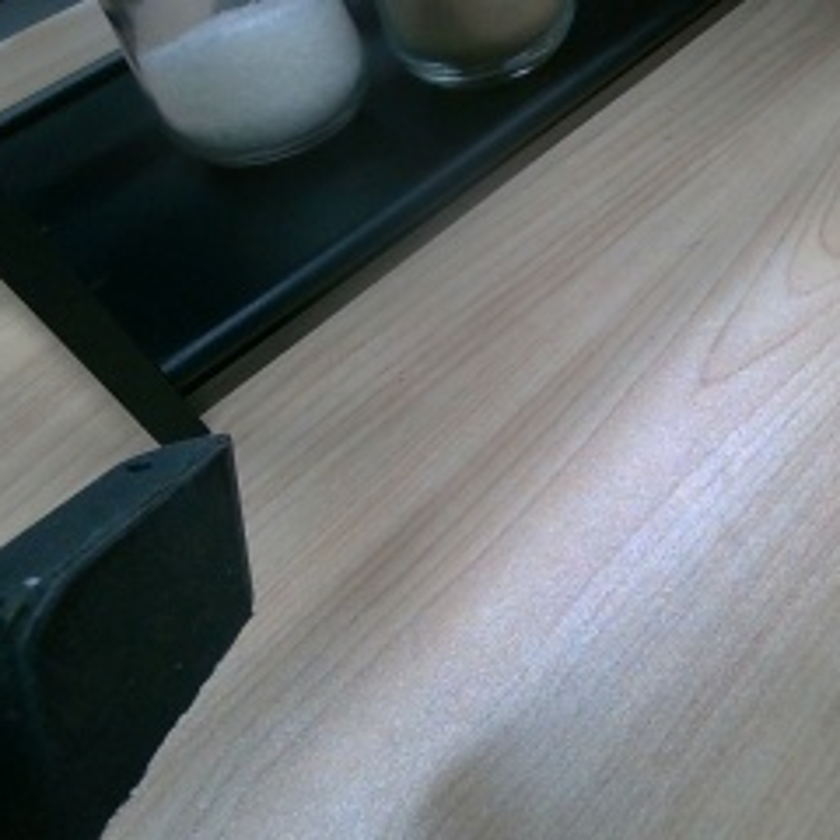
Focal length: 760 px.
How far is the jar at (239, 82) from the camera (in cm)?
20.6
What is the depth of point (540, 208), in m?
0.20
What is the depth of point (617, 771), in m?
0.11
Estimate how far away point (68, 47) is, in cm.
37.8
